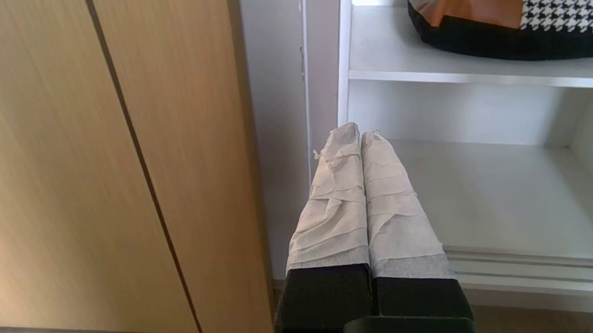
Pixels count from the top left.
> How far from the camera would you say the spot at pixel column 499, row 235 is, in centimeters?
95.6
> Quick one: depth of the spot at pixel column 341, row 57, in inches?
25.1
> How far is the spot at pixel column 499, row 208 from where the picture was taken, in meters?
1.023
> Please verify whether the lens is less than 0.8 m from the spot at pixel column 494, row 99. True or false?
False.
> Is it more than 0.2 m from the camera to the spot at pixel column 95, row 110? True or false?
True.
